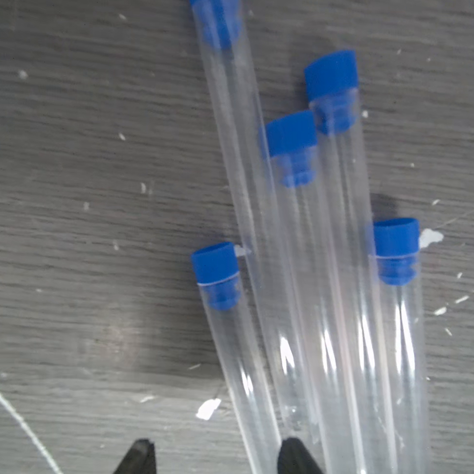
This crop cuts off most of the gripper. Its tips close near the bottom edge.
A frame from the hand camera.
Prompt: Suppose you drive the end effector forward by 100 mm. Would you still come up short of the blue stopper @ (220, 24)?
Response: no

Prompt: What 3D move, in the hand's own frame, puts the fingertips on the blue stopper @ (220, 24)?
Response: right: 4 mm, up: 107 mm, forward: 58 mm

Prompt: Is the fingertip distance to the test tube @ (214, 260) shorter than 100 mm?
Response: yes

